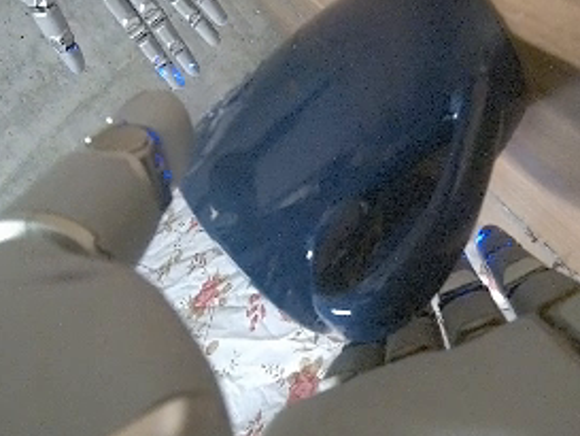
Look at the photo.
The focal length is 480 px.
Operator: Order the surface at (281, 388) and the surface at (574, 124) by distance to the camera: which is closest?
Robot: The surface at (574, 124).
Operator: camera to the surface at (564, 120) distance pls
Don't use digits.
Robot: One hundred forty-three millimetres.
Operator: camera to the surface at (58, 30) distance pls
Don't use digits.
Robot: Four hundred ninety-seven millimetres.
